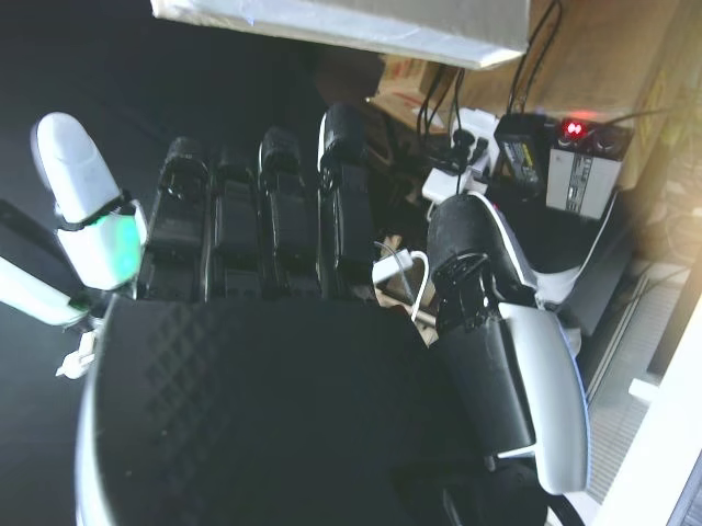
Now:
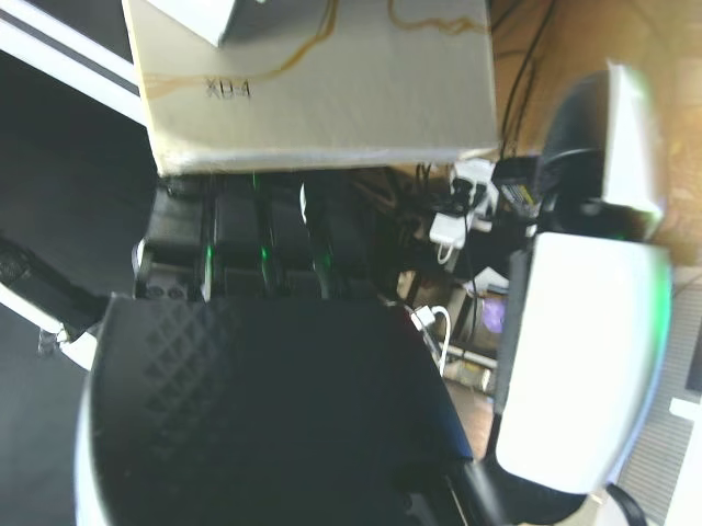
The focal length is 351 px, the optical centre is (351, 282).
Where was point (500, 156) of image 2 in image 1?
[507, 110]
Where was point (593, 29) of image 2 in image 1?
out of view
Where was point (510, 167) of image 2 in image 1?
[515, 123]
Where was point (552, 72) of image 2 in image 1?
[573, 27]
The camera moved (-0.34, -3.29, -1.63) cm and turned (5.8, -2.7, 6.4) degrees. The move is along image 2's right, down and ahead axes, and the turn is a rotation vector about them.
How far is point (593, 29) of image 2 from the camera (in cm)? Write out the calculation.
Match in image 1: out of view, so can't triangulate
Depth ≈ 48.4 cm
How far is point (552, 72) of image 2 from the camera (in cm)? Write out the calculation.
Match in image 1: (573, 27)
Lens distortion: too large to triangulate
Depth ≈ 52.0 cm
